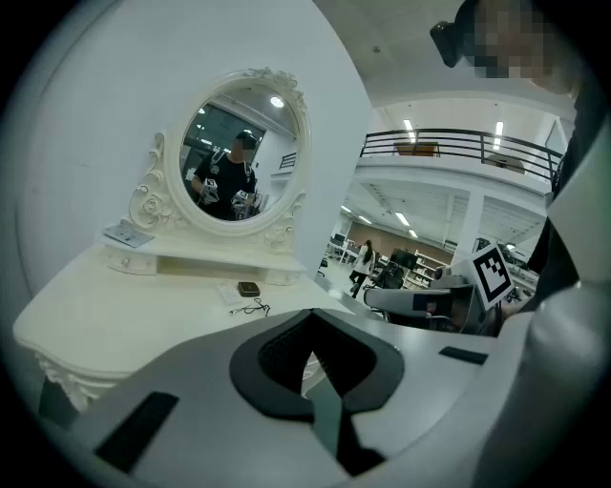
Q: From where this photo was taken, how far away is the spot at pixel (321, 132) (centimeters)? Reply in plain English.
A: 59.7 centimetres, roughly.
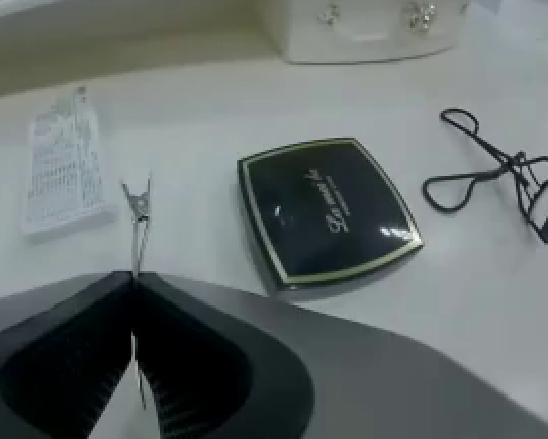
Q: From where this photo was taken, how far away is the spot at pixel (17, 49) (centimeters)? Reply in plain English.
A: 20.3 centimetres, roughly.
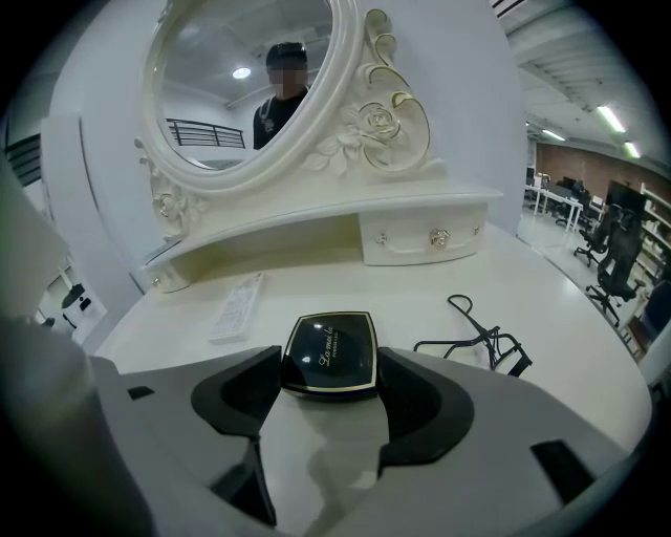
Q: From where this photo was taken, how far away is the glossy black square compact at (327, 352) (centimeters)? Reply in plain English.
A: 9.7 centimetres, roughly.
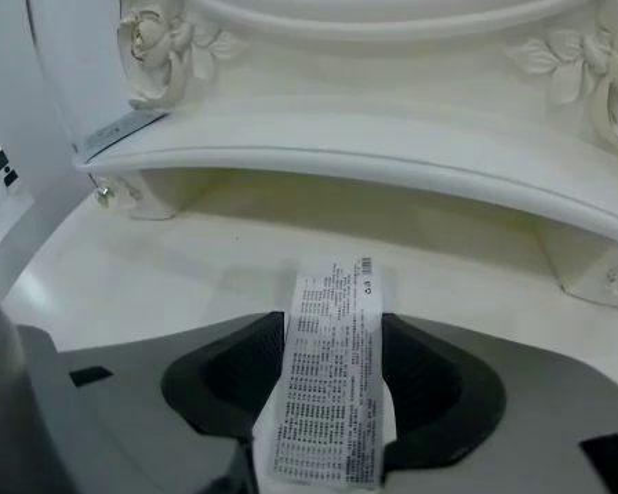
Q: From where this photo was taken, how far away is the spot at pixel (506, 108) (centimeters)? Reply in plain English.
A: 9.9 centimetres, roughly.
